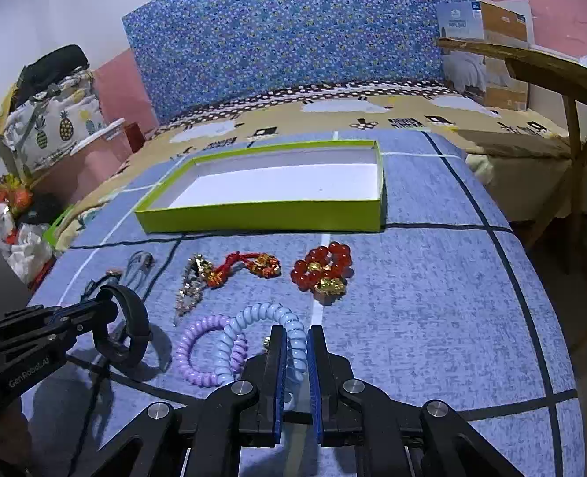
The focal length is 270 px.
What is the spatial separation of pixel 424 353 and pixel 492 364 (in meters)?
0.05

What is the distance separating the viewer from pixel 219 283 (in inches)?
8.26

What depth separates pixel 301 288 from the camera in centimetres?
19.6

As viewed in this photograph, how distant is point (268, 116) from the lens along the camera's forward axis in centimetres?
96.2

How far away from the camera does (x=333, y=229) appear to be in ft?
0.78

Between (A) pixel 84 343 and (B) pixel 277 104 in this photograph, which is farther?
(B) pixel 277 104

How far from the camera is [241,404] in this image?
0.211 ft

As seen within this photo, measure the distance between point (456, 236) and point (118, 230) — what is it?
16.42 inches

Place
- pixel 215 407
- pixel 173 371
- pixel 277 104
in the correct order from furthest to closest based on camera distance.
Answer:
pixel 277 104 > pixel 173 371 > pixel 215 407

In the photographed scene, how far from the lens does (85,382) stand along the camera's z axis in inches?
5.79

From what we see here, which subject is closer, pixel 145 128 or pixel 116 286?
pixel 116 286

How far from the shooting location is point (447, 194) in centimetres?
25.6

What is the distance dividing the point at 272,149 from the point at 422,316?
292 mm

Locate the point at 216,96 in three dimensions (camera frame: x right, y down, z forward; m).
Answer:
(-0.427, -0.807, 1.338)

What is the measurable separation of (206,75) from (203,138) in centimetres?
67.6

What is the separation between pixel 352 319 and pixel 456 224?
140mm

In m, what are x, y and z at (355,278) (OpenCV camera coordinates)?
(0.046, 0.029, 0.194)

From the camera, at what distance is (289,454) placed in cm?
10.5

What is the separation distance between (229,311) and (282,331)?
96 millimetres

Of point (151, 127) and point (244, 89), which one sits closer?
point (244, 89)

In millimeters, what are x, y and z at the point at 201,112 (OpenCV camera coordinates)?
(-502, -712, 1333)

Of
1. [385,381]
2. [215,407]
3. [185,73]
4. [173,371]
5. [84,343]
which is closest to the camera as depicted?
[215,407]

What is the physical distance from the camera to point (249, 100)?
1279 millimetres
